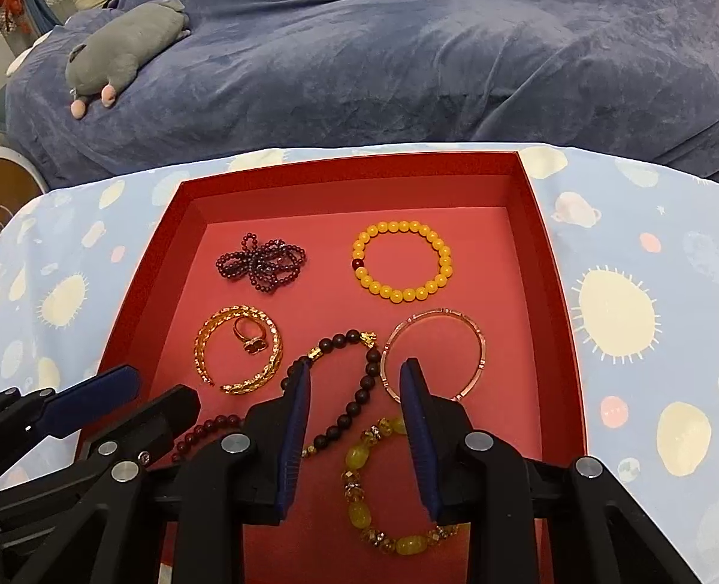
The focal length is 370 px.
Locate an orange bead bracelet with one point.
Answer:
(401, 261)

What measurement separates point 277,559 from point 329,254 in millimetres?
189

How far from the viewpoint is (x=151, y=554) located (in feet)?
0.177

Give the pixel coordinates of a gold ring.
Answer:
(250, 336)

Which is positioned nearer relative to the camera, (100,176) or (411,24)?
(411,24)

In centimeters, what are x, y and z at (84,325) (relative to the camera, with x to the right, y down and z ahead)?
(-23.4, 3.1, 25.3)

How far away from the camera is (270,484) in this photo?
2.70 inches

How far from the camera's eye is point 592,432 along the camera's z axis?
0.157m

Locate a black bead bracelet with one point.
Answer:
(351, 407)

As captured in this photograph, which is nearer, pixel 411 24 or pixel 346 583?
pixel 346 583

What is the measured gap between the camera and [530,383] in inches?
7.02

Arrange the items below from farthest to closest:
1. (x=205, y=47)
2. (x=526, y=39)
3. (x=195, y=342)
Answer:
(x=205, y=47) > (x=526, y=39) > (x=195, y=342)

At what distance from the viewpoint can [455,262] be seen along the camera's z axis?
227 millimetres

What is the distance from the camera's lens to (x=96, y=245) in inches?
12.09

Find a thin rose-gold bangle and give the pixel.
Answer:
[476, 353]

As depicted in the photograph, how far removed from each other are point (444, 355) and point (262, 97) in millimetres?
661

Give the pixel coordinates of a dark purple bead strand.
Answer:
(260,261)

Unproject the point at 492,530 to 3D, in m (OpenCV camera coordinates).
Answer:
(0.022, 0.039, 0.049)

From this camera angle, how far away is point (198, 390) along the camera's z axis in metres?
0.207

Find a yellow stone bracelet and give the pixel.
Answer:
(356,512)

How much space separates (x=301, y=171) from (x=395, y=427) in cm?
16.9

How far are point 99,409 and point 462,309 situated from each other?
0.196m

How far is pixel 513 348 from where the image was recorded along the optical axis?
0.626ft
